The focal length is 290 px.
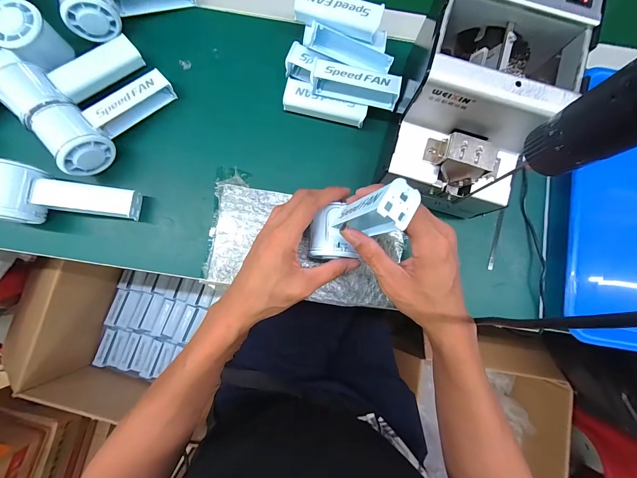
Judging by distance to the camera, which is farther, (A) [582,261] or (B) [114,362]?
(B) [114,362]

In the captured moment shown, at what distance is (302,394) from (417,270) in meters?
0.309

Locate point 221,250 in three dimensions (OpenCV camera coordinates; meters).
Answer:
(-0.114, 0.014, 0.349)

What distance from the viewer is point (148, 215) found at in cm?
36.3

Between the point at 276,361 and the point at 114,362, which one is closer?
the point at 276,361

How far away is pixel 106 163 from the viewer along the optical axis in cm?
34.9

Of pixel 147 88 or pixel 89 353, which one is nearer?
pixel 147 88

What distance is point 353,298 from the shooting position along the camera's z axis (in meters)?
0.348

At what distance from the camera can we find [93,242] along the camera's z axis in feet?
1.230

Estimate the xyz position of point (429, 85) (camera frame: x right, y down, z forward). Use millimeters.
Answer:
(89, -123, 235)

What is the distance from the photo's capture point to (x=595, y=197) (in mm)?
562

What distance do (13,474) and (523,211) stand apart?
41.49 inches

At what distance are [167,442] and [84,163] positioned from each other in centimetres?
31.1

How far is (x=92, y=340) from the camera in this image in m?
0.812

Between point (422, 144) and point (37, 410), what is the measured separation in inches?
38.29

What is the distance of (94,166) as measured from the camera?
1.123 feet

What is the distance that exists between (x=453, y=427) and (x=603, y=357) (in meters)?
0.445

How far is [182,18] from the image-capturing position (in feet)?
1.268

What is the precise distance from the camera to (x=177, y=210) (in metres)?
0.360

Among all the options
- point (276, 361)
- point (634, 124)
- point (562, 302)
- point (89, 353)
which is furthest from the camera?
point (89, 353)

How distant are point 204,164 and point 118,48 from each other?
0.163 meters

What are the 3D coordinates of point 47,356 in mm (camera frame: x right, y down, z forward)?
(-621, 269, 675)

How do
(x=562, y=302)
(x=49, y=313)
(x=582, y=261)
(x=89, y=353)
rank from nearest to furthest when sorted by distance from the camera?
(x=562, y=302), (x=582, y=261), (x=49, y=313), (x=89, y=353)
